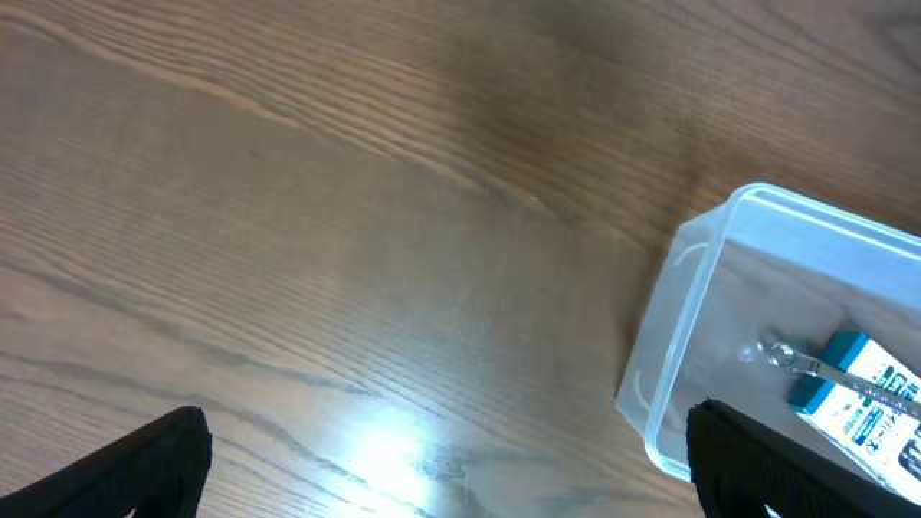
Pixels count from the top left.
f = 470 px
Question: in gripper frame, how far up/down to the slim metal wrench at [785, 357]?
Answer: down 16.2 cm

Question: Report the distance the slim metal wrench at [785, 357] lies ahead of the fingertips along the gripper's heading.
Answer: about 22.8 cm

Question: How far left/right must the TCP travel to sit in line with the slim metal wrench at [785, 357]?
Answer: right 25.7 cm

